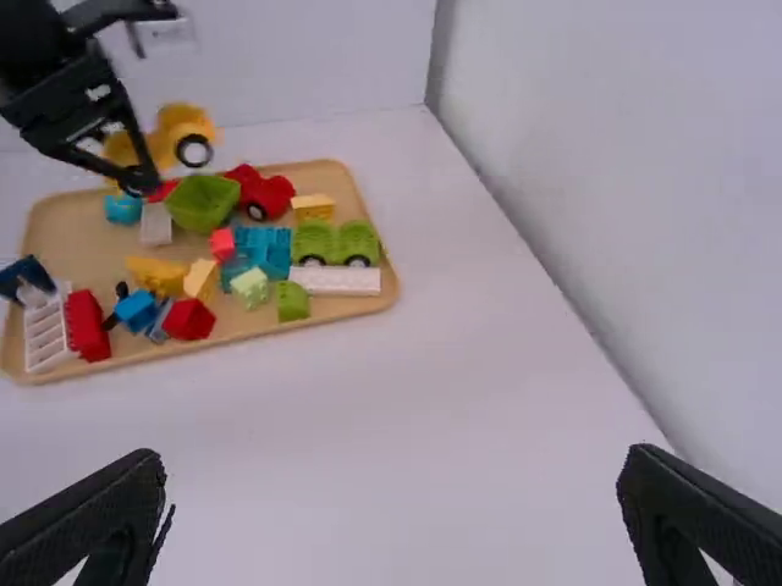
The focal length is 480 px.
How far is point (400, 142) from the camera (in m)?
0.714
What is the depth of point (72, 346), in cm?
41.3
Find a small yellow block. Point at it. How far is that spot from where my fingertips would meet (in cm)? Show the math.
Where the fingertips would meet: pixel (395, 474), depth ≈ 9.5 cm
Small yellow block: pixel (202, 280), depth ≈ 46.7 cm
Ahead = object depth - fingertip depth = 46.7 - 9.5 = 37.2 cm
Right of the fingertips ≈ -18.7 cm
Down from the fingertips ≈ -5.3 cm
Total distance = sqrt(ahead^2 + right^2 + down^2) = sqrt(37.2^2 + (-18.7)^2 + (-5.3)^2) = 42.0 cm
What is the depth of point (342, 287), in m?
0.498
